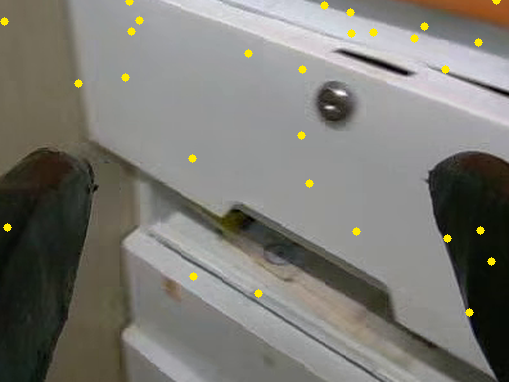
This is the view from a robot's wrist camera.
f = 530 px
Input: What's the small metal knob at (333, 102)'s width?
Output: 18 mm
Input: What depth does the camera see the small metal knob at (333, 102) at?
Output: 245 mm
